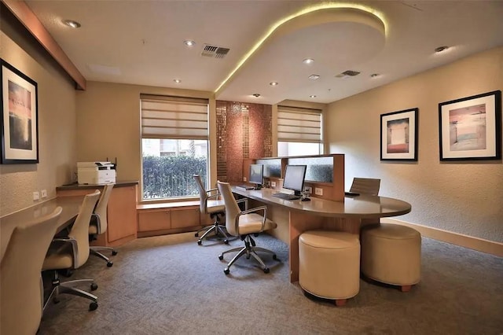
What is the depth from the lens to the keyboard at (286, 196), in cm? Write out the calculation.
Edge pixels: (273, 194), (299, 198)
Physical span parallel to the image plane ≈ 32.9 cm
Apparent span = √((299 - 273)² + (198 - 194)²) = 26 px
Focal length ≈ 240 px
Distance from the camera = focal length · physical span / apparent span = 240 · 32.9 / 26 = 303.7 cm
